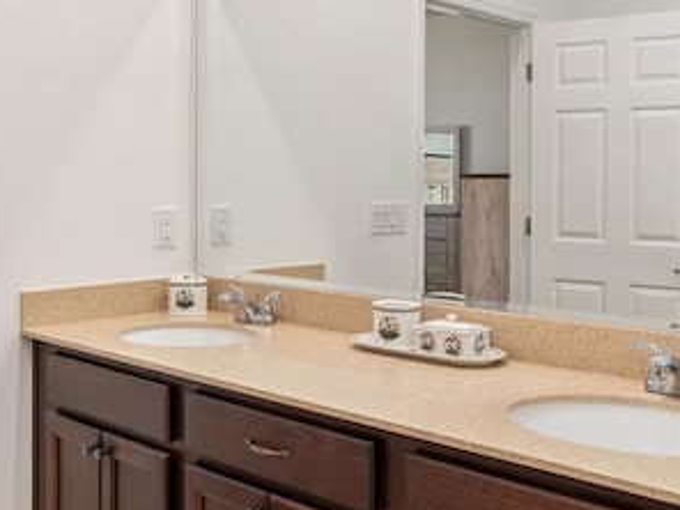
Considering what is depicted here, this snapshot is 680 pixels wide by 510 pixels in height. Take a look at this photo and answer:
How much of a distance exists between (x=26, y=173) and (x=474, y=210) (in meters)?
1.16

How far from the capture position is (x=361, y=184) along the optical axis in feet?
7.42

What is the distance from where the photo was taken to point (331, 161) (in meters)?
2.34

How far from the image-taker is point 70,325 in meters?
2.31

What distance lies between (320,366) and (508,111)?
2.32ft

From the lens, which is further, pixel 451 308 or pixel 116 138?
pixel 116 138

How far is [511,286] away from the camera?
1.92 m

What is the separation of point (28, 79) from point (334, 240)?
0.90 meters

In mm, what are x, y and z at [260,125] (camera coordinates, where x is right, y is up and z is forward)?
(-232, 383, 2497)

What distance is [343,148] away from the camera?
2.31m

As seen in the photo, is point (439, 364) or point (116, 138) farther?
point (116, 138)

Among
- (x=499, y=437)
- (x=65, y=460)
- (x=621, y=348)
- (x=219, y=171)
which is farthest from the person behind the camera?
(x=219, y=171)

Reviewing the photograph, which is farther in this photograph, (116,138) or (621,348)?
(116,138)

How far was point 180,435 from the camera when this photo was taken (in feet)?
6.06

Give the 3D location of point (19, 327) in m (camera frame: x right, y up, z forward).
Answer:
(-0.82, -0.18, 2.25)

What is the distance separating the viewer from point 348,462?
1504 millimetres

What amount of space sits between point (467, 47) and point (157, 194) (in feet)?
3.43

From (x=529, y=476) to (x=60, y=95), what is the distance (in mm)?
1609

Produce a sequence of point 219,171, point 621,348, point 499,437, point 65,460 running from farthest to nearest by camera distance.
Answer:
1. point 219,171
2. point 65,460
3. point 621,348
4. point 499,437

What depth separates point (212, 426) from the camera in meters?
1.76

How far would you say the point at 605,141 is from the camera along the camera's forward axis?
176cm

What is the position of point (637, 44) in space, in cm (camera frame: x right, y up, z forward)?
(60, 42, 169)

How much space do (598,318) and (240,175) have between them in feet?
3.87
